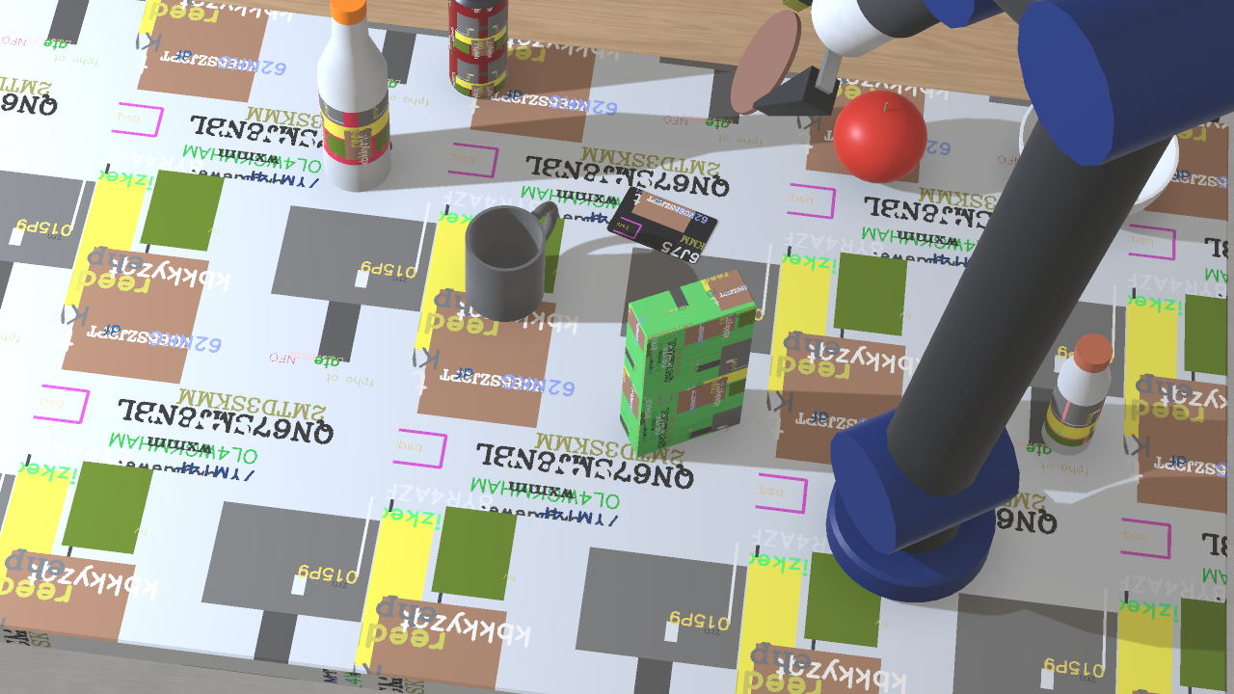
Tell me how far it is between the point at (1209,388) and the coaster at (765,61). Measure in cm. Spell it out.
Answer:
fifty-one centimetres
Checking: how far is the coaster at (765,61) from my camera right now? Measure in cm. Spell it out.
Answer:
two hundred twenty-eight centimetres
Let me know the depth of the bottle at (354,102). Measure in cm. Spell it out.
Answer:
two hundred forty-five centimetres
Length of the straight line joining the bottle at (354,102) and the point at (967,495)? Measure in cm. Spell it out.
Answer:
sixty-three centimetres
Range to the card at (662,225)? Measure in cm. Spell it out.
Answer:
two hundred fifty-five centimetres
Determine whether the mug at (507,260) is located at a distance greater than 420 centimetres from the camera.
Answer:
no
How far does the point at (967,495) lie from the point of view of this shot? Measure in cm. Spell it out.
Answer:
two hundred twenty-seven centimetres
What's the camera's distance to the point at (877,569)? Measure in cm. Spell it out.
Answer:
two hundred thirty-three centimetres
